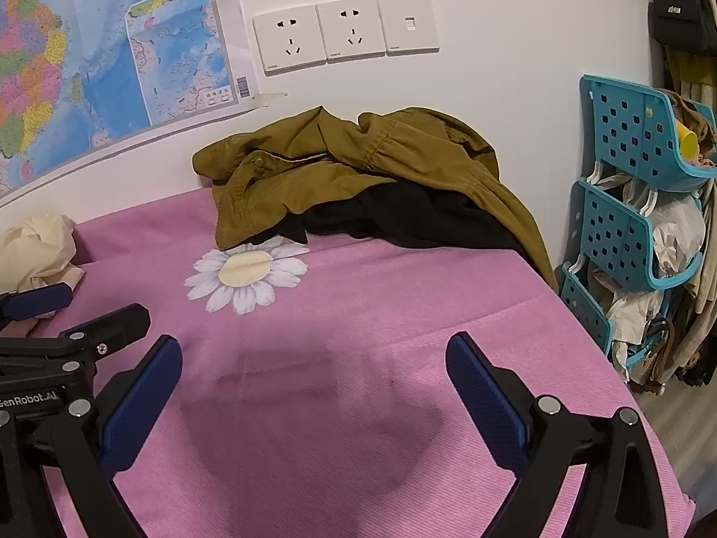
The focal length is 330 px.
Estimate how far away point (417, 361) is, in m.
0.206
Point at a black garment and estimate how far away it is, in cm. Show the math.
Pixel: (404, 212)
Edge pixels: (391, 242), (395, 182)
Size in the image = √((395 − 391)² + (242 − 182)²) = 60 px
True size ≈ 5.9 cm
Depth = focal length × true size / size in the image = 330 × 5.9 / 60 = 32.5 cm
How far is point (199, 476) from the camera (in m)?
0.159
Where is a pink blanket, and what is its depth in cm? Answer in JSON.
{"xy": [314, 454], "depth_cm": 16.6}
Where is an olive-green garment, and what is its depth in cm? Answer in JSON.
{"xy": [309, 159], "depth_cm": 37.3}
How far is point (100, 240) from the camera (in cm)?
47.9
